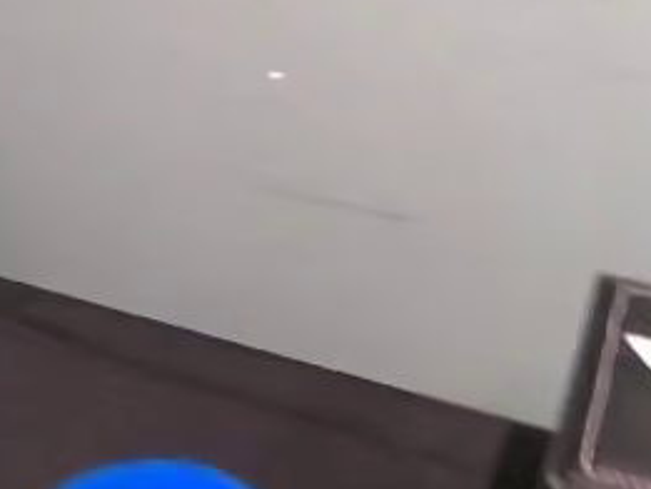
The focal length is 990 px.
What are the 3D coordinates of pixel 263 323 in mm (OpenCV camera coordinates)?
(-52, 64, 799)

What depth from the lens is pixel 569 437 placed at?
294 millimetres

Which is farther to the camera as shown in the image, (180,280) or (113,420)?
(180,280)

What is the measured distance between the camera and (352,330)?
0.775m

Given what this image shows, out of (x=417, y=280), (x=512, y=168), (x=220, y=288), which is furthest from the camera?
(x=220, y=288)

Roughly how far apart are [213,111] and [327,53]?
0.102 metres

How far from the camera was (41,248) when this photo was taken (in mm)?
844

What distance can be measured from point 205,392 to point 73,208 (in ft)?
1.356

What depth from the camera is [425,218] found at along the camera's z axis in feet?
2.335

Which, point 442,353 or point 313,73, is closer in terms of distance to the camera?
point 313,73

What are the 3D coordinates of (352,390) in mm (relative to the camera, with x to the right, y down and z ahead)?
(11, 67, 457)

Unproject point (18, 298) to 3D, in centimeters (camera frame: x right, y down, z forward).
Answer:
(-15.9, 2.8, 49.3)

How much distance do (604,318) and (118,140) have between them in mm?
502

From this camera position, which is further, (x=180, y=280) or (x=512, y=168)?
(x=180, y=280)

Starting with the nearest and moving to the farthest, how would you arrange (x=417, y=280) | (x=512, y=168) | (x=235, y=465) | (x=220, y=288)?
(x=235, y=465)
(x=512, y=168)
(x=417, y=280)
(x=220, y=288)

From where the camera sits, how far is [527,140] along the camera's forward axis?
2.177ft

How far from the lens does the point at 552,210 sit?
0.680 meters

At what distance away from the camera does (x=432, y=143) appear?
68.4 cm

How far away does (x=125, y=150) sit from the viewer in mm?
770

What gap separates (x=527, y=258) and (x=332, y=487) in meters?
0.339

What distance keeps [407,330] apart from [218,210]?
0.171m

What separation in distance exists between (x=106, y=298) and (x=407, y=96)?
0.332 meters

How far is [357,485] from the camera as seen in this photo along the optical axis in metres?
0.404
